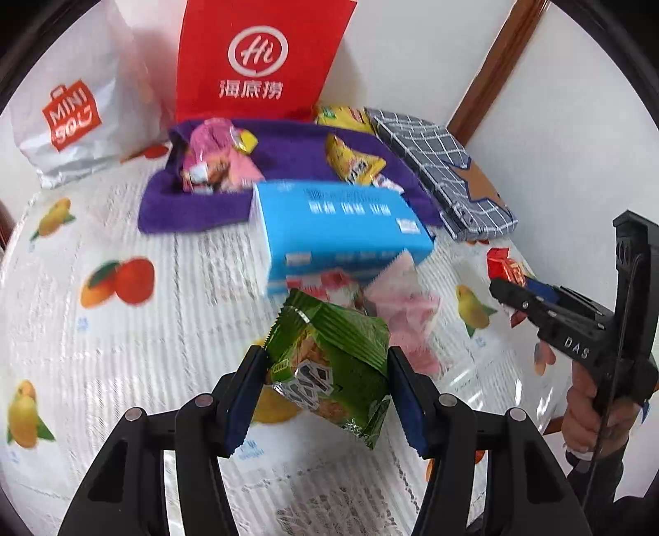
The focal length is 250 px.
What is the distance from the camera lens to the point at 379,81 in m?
0.416

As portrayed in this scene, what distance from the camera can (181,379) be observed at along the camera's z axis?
150mm

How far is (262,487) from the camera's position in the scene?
124mm

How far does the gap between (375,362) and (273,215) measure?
0.429ft

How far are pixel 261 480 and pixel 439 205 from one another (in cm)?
40.7

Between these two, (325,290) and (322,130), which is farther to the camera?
(322,130)

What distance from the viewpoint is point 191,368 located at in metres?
0.158

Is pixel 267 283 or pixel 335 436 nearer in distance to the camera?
pixel 335 436

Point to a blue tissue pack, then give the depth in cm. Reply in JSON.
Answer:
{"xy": [342, 231], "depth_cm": 19.0}

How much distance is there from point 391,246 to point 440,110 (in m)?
0.607

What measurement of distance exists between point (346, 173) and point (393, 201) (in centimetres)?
10.7

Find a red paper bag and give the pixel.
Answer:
(255,62)

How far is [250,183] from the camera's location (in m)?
0.215

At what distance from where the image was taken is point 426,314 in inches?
7.77

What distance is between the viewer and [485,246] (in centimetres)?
36.6

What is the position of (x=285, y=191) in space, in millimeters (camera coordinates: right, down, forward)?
(-33, -78, 196)

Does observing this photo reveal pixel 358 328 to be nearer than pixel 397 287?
Yes

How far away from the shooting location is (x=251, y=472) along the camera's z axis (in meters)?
0.128

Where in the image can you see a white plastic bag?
[70,124]

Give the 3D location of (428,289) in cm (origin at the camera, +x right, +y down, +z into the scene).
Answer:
(11.6, 0.3, 26.8)

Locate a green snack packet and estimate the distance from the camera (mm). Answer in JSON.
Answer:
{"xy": [334, 342], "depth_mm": 89}

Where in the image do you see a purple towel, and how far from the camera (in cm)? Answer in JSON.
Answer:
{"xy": [288, 144], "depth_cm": 35.2}
